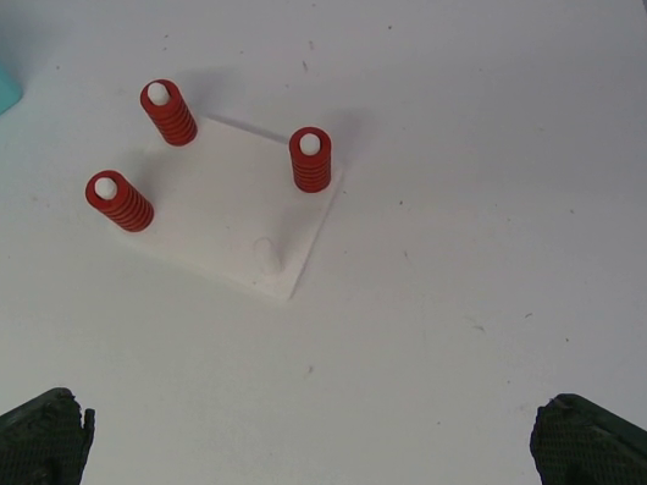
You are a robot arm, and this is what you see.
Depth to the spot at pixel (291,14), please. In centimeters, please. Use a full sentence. The spot at pixel (291,14) lies at roughly 45.5 centimeters from the camera.
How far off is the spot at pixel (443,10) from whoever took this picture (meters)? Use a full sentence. Relative to the camera, the spot at pixel (443,10) sits at a depth of 0.457 meters.
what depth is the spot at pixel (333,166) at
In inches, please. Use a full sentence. The spot at pixel (333,166) is at a depth of 15.9 inches.
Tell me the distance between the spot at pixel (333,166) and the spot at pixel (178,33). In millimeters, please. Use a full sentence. As the crow flies, the spot at pixel (333,166) to the spot at pixel (178,33) is 204 millimeters.
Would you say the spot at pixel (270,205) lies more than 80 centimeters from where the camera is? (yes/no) No.
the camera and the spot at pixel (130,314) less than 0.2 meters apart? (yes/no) No.
